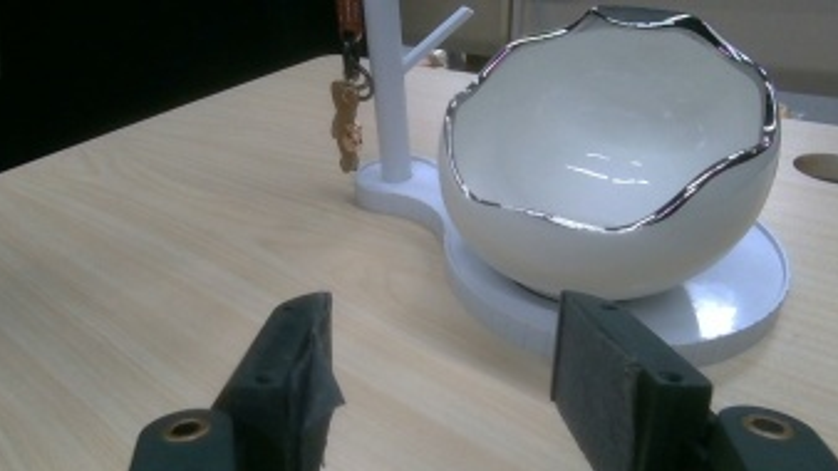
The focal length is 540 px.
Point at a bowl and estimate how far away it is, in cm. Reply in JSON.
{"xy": [606, 164], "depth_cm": 27.3}
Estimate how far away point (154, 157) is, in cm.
45.5
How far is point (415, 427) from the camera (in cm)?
21.5
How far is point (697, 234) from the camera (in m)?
0.191
